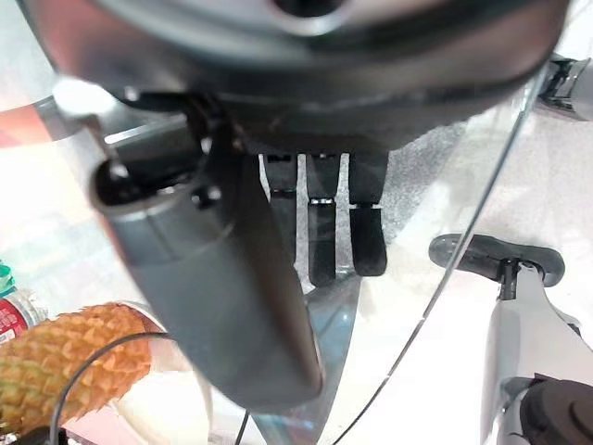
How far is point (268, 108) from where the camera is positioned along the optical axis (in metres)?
0.05

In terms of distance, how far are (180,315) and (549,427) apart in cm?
24.9

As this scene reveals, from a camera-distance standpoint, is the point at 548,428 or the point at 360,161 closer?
the point at 360,161

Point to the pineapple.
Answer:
[65, 362]

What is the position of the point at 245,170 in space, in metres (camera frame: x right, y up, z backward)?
(-0.011, 0.013, -0.059)

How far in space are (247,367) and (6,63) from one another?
0.38m

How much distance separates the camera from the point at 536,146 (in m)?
0.47

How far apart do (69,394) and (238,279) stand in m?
0.26

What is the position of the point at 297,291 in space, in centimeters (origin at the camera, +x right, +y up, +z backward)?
(0.1, -1.7, -7.7)

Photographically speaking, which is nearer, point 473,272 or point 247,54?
point 247,54

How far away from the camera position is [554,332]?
0.942 feet

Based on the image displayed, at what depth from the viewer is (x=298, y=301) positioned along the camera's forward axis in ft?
0.25

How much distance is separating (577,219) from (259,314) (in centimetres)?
64.3

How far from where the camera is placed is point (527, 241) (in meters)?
0.52

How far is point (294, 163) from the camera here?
0.13 metres

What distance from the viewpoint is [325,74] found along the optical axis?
43 millimetres

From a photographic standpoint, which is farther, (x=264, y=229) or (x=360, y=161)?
(x=360, y=161)

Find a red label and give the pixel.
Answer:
[10,320]

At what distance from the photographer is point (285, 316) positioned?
0.225ft
